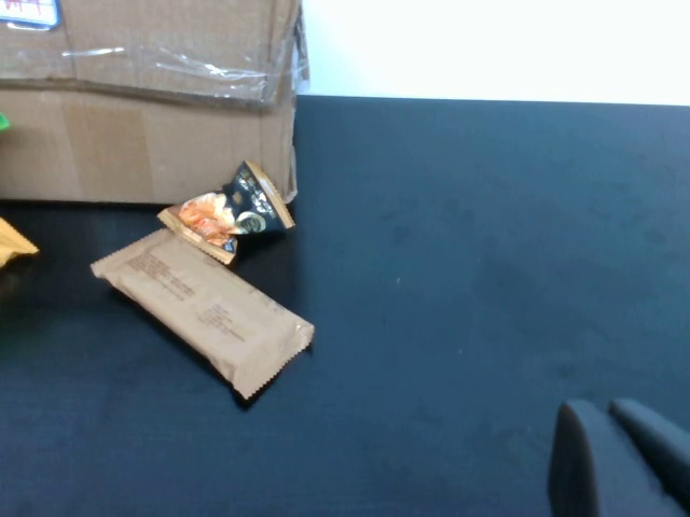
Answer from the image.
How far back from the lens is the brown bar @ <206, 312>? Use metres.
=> 0.393
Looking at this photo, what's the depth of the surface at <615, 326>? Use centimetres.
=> 43.1
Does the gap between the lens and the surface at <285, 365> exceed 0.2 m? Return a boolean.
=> true
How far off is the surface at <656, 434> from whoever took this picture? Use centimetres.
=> 10.0
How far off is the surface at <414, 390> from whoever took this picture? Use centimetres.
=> 37.9
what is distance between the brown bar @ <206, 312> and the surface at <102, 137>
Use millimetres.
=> 146
